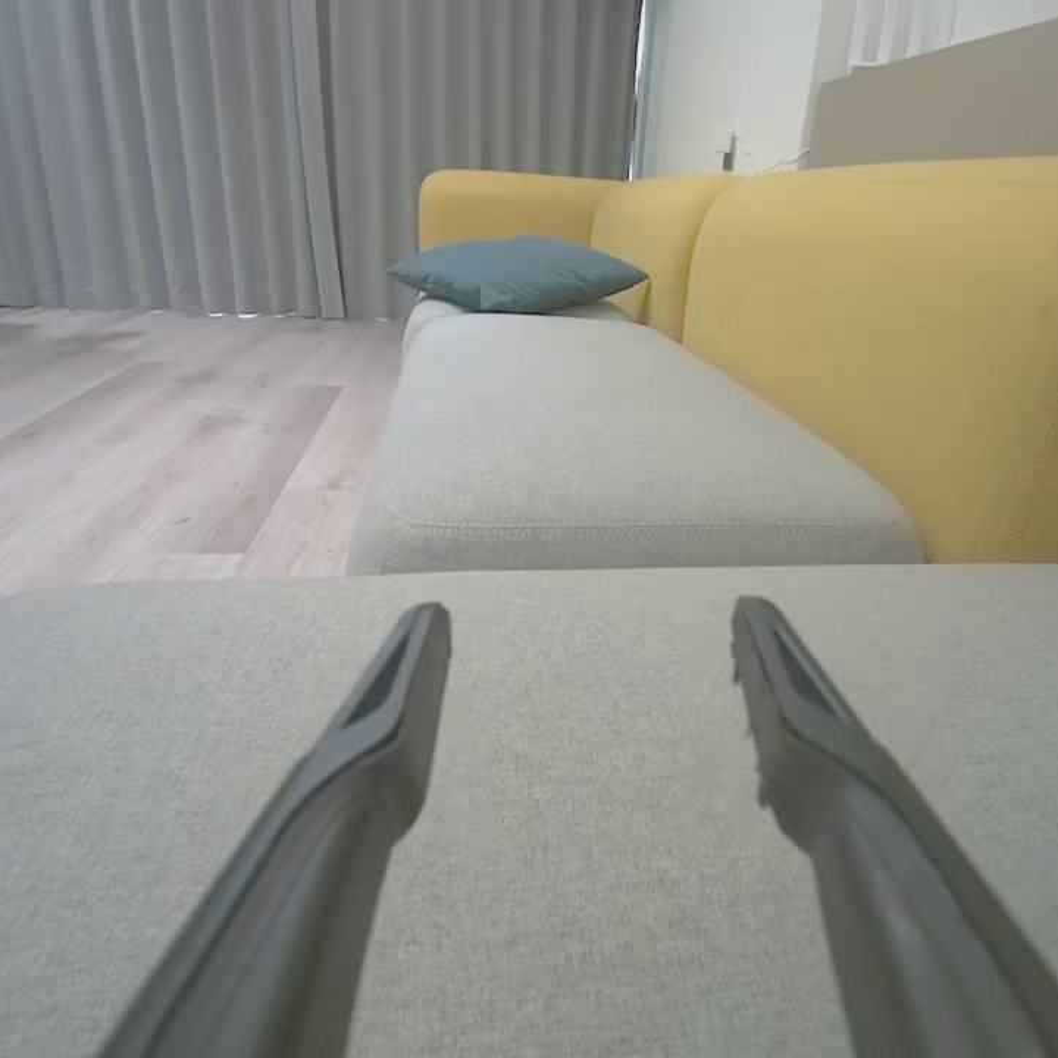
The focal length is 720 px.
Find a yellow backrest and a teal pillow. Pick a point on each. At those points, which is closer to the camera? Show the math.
Yellow backrest: pixel (1039, 325), depth: about 62.6 cm
Teal pillow: pixel (531, 274), depth: about 166.1 cm
Depths: 62.6 < 166.1
Closer: yellow backrest
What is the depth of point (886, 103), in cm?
138.7
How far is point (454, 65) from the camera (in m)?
3.17
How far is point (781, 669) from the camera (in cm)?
9.0
